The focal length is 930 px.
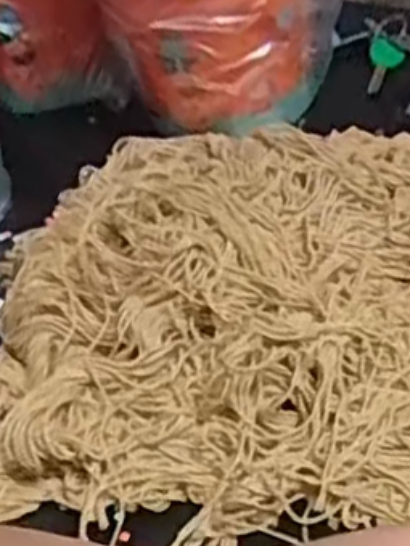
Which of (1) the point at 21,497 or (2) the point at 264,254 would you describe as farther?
(2) the point at 264,254

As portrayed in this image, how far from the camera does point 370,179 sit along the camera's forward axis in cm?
58.6

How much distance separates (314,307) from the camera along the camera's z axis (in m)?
0.493

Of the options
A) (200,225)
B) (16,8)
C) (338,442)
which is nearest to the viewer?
(338,442)

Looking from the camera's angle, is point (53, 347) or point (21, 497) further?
point (53, 347)

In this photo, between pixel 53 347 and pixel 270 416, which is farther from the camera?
pixel 53 347

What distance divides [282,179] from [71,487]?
222mm

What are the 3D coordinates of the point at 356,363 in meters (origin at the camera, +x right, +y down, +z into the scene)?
(0.079, 0.047, 0.480)

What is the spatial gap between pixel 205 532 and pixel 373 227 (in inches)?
8.48

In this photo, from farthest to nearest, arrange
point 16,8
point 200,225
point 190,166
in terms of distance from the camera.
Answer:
point 16,8 > point 190,166 > point 200,225

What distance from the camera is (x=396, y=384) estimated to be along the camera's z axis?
47.2 cm

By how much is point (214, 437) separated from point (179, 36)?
12.00 inches

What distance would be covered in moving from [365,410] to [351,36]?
418 mm

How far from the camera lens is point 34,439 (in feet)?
1.525

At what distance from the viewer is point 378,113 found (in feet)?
2.393

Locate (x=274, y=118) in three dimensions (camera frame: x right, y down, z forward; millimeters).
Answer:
(51, -111, 698)

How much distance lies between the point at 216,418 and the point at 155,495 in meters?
0.051

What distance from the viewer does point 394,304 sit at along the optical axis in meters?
0.521

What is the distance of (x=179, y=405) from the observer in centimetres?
48.2

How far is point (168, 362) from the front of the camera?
0.504 m

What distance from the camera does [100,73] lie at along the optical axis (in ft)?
2.576

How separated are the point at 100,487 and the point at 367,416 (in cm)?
13.8

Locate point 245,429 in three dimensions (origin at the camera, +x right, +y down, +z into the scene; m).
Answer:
(0.020, 0.079, 0.463)
